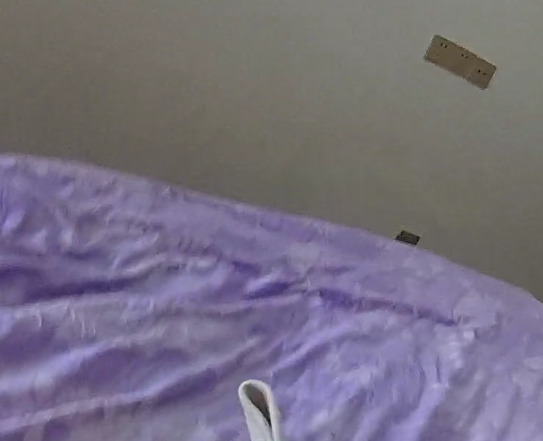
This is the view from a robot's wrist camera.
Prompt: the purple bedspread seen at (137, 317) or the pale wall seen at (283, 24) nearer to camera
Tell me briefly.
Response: I'd say the purple bedspread.

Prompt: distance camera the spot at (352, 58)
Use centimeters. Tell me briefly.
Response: 159.8 centimetres.

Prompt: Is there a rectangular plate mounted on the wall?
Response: Yes, a rectangular plate is mounted on the wall.

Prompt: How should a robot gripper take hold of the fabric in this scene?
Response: It should pinch a raised fold gently and lift slowly so that the fabric is neither snagged nor torn.

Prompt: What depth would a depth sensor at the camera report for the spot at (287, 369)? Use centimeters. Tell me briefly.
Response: The camera is 65.1 centimetres from the spot at (287, 369).

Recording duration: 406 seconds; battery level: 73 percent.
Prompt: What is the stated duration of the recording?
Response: The stated duration of the recording is 406 seconds.

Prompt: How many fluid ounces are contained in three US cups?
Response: Three US cups contain 24 US fluid ounces.

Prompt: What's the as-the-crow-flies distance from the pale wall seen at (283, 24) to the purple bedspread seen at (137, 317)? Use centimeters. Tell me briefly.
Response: ~116.8 centimetres

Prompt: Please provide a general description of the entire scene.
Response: A wrinkled purple fabric covers the lower part of the view, with a plain greyish wall behind it. A tan rectangular plate is fixed to the wall at the upper right, and a small dark object is partly visible just above the edge of the fabric. A pale, looped tip appears at the bottom edge of the photo.

